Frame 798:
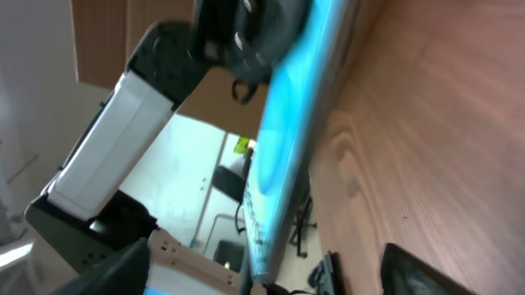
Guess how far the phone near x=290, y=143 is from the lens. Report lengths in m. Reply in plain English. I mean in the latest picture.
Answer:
Its depth is about 0.09 meters.
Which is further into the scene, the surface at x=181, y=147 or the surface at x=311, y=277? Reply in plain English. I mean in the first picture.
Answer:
My answer is the surface at x=181, y=147.
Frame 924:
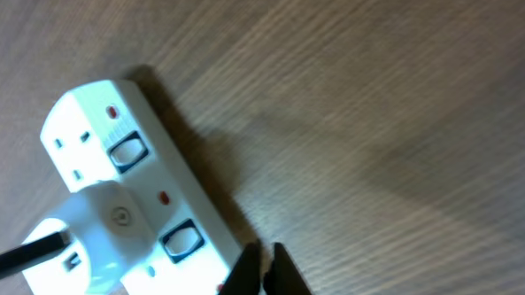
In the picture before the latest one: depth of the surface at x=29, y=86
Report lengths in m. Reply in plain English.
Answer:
Roughly 2.38 meters from the viewpoint.
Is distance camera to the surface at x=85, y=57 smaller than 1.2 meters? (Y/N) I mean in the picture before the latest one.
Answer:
Y
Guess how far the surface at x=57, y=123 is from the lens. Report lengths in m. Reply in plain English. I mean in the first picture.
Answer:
It's roughly 2.55 meters from the lens.
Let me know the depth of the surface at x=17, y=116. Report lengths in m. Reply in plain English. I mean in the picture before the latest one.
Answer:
Estimated at 2.46 meters.
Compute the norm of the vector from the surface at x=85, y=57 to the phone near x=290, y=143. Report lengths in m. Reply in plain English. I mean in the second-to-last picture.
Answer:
They're about 0.90 meters apart.
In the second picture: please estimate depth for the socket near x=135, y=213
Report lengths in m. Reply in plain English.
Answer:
0.14 meters, roughly.
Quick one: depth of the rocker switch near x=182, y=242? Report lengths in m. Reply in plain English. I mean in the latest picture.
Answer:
About 0.14 meters.
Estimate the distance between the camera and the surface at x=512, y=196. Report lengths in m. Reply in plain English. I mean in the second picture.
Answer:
0.10 meters.
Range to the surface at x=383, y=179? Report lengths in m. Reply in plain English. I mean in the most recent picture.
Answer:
It's roughly 0.12 meters from the lens.
